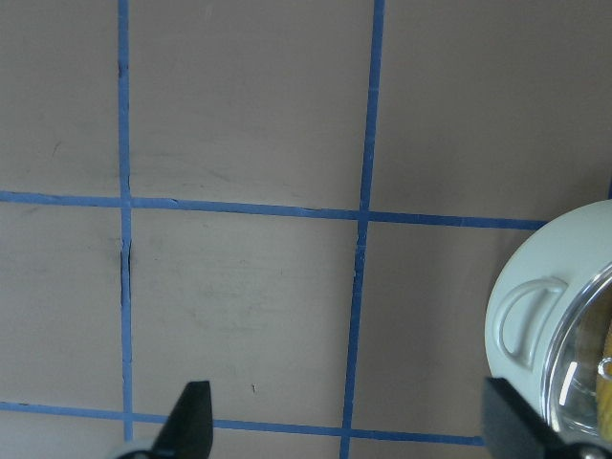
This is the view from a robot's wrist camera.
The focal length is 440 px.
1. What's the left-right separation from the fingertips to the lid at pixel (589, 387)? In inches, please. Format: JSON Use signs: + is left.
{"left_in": -9.0}
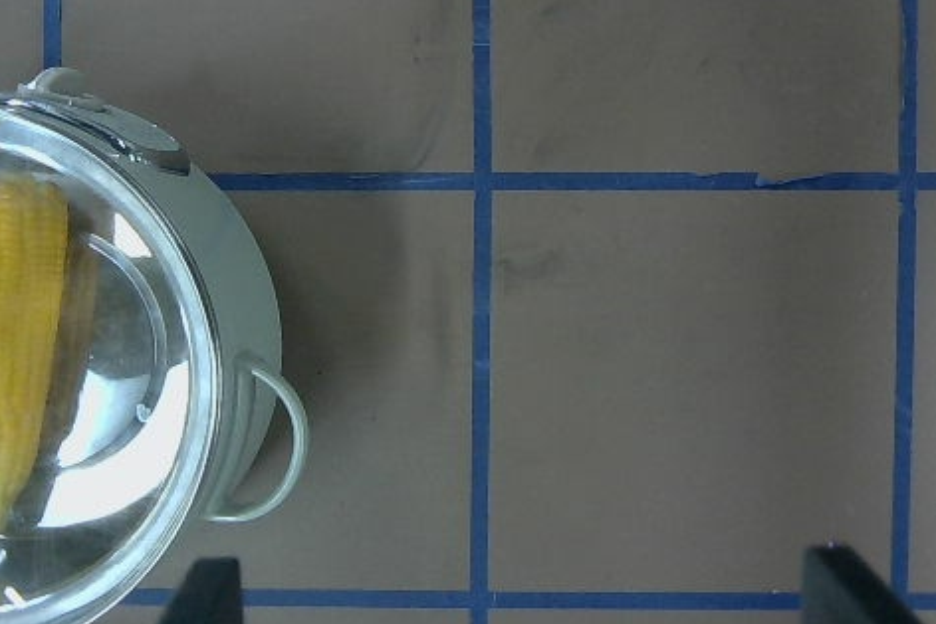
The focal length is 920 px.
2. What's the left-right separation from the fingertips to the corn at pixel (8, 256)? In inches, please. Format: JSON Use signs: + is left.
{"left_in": 8.3}
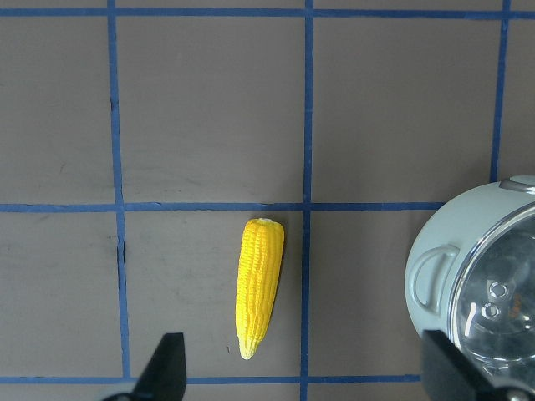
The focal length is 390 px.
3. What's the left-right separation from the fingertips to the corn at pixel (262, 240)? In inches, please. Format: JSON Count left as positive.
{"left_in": 0.8}
